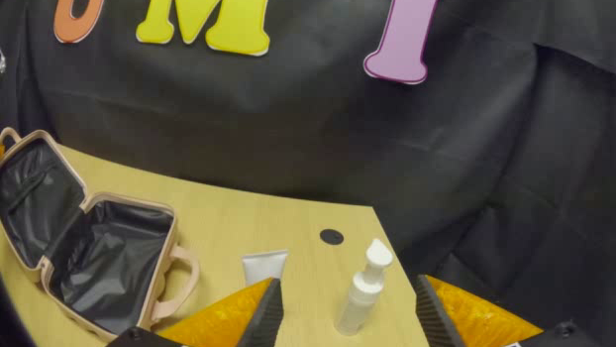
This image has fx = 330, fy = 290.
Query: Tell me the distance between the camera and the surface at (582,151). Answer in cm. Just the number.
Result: 63.9
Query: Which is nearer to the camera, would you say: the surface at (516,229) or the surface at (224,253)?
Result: surface at (224,253)
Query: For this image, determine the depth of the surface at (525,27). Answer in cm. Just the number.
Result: 69.1
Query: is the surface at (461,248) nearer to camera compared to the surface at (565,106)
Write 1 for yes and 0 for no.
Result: 0
